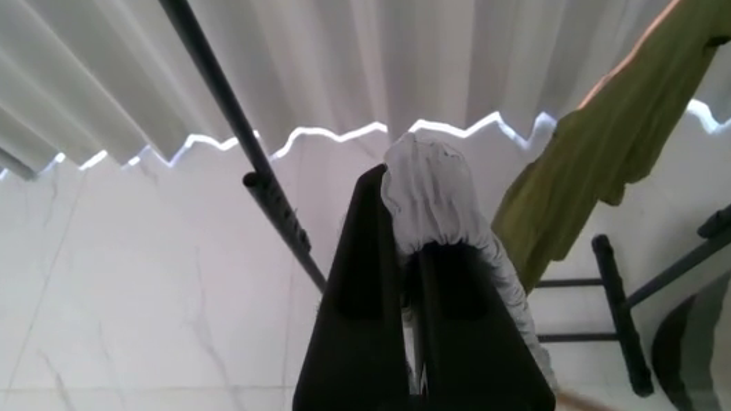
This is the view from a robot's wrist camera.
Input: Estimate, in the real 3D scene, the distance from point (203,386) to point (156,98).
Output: About 875 mm apart.
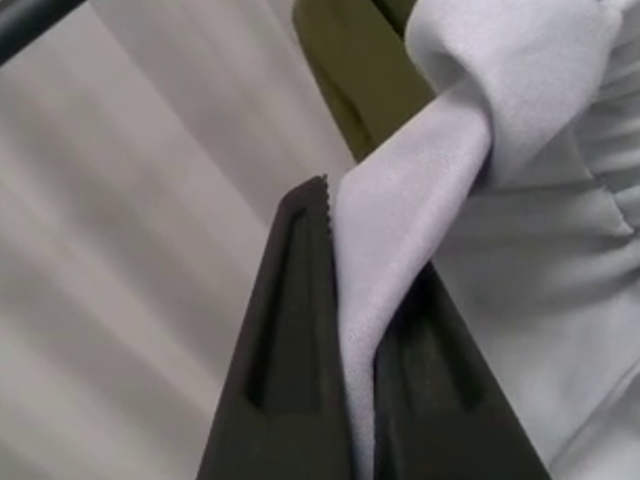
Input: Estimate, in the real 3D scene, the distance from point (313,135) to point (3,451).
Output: About 698 mm apart.
